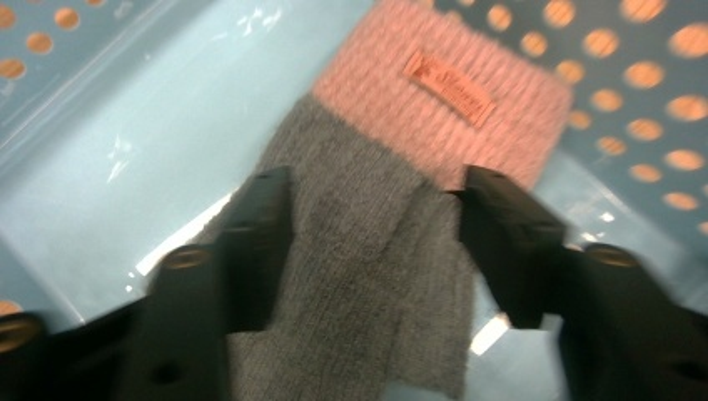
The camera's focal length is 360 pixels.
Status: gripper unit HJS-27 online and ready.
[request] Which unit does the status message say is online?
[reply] The status message says unit HJS-27 is online.
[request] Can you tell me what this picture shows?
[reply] A knitted item in grey and pink, with a small label on its pink part, lies in a pale blue container with holes in its sides, with dark gripper fingers in the foreground.
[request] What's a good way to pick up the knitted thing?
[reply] Pinch a fold of fabric gently.
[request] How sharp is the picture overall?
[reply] It's rather soft, and the gripper fingers up close are especially blurry.
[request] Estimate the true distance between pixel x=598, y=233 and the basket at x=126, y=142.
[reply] 20.8 centimetres
